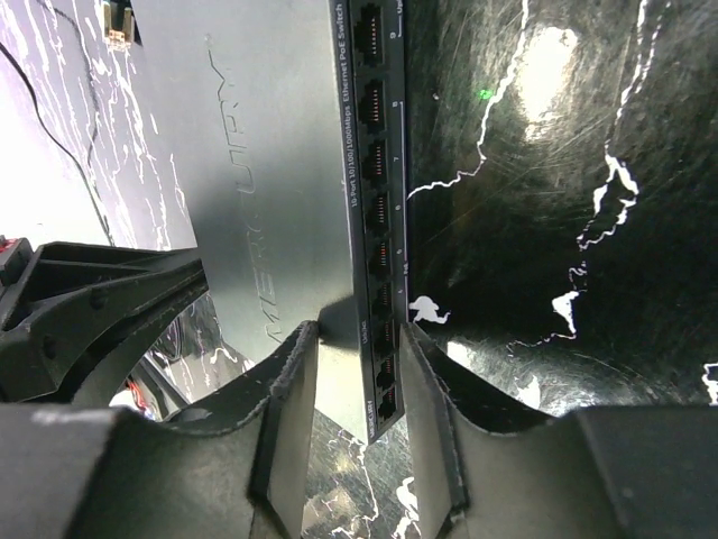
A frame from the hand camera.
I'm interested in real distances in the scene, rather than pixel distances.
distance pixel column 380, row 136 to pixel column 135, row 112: 0.194 m
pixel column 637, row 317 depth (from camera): 0.099 m
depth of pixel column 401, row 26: 0.109 m
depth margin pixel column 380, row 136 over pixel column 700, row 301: 0.028 m
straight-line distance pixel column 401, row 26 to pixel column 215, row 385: 0.309 m
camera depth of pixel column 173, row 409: 0.488 m
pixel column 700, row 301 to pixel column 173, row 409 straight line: 0.509 m
